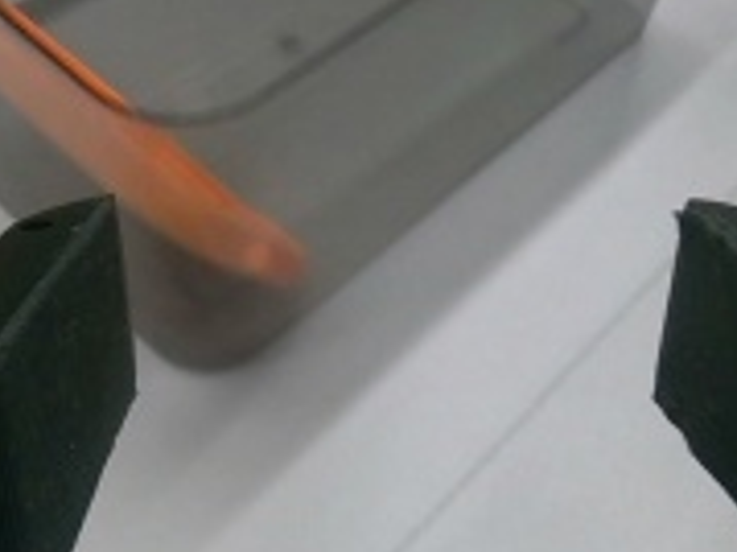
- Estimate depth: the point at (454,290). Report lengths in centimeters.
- ~26.1 cm.
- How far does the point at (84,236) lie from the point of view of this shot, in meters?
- ~0.099 m.
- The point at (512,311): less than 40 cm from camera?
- Yes.
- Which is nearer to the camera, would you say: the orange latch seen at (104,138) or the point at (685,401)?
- The point at (685,401).
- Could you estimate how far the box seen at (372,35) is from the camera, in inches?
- ~7.0 in.
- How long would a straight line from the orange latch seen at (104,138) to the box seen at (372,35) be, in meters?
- ~0.055 m.
